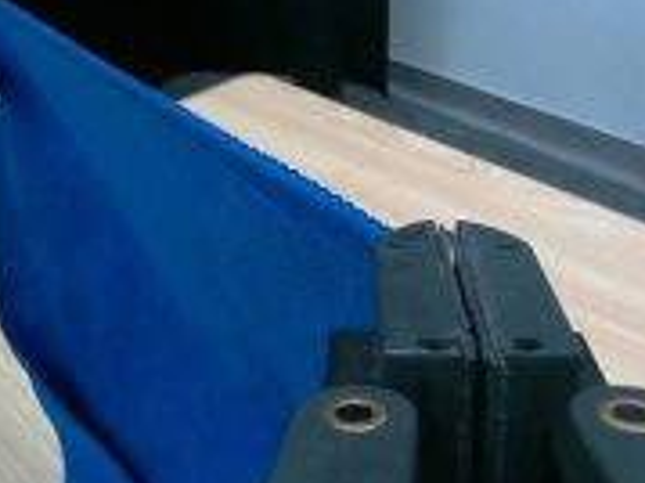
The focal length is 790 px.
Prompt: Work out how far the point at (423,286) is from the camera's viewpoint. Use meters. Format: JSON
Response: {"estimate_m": 0.09}

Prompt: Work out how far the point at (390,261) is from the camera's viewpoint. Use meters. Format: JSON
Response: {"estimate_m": 0.10}

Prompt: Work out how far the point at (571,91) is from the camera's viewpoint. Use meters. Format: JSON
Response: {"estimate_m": 1.71}

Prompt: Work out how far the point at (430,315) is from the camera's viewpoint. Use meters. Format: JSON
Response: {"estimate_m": 0.09}

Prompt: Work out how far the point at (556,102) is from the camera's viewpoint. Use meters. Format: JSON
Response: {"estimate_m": 1.75}

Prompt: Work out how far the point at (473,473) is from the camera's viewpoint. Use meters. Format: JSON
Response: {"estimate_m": 0.08}

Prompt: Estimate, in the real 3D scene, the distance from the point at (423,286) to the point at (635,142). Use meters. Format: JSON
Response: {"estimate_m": 1.71}

